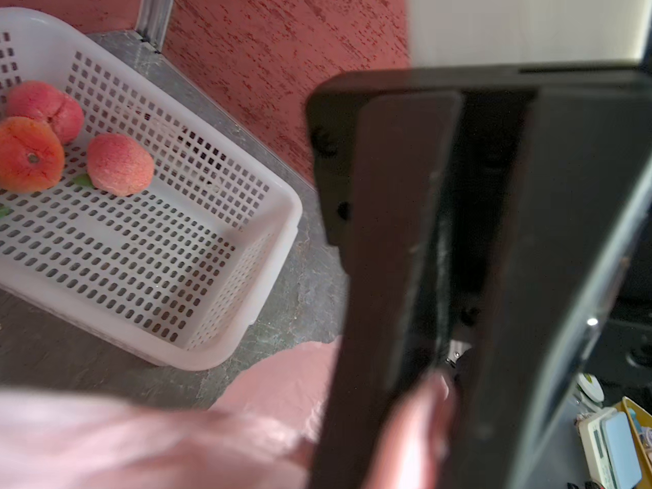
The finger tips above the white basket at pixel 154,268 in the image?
No.
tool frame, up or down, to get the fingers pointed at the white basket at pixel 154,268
In gripper coordinates, pointing straight at the white basket at pixel 154,268 requires the gripper to move down.
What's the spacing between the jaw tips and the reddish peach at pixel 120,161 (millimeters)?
It measures 415 millimeters.
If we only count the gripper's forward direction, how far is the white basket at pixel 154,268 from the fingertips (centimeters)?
It's 28.2 centimeters.
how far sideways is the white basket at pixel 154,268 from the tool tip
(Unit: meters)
0.244 meters left to line up with the white basket at pixel 154,268.
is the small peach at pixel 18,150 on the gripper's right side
No.
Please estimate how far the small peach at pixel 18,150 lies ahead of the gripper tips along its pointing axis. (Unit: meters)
The small peach at pixel 18,150: 0.264 meters.
